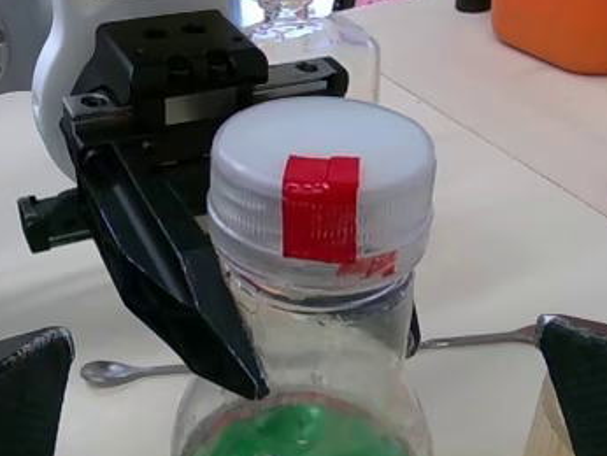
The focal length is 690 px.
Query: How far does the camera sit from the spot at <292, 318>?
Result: Maybe 11.6 cm.
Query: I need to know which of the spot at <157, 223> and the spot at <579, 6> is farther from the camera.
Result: I'd go with the spot at <579, 6>.
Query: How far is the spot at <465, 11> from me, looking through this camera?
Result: 75.4 cm or so.
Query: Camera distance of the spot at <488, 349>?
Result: I'd say 35.4 cm.
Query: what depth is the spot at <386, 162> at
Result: Maybe 10.5 cm.
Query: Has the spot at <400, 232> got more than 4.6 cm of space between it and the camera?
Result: yes
